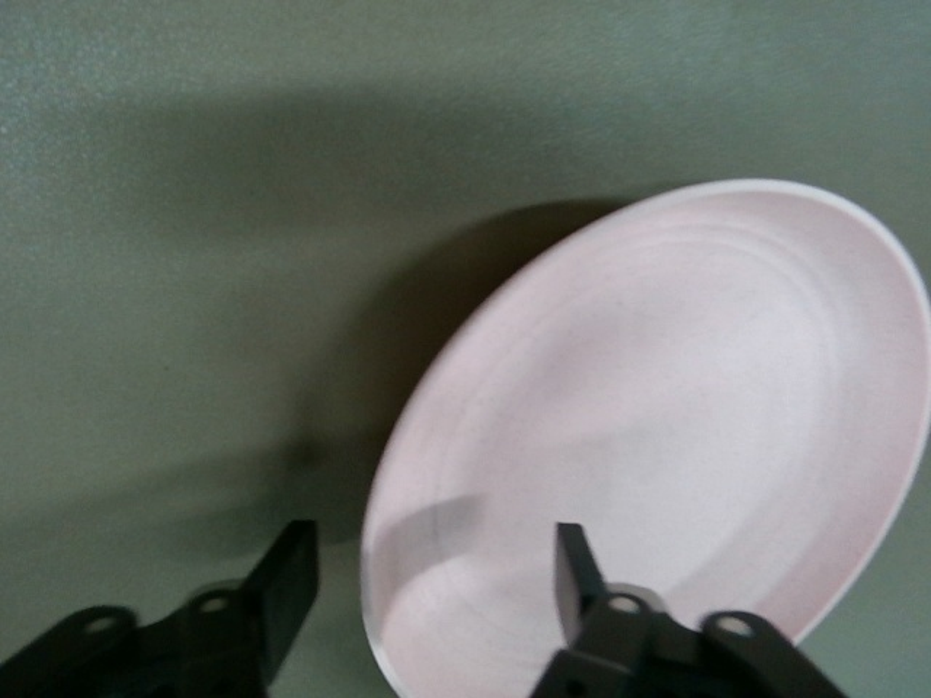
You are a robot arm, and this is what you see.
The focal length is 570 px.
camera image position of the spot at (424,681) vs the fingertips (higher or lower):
lower
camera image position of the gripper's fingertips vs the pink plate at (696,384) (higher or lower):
lower
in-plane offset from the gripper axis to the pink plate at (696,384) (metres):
0.086 right and 0.050 up
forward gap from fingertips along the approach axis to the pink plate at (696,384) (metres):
0.029
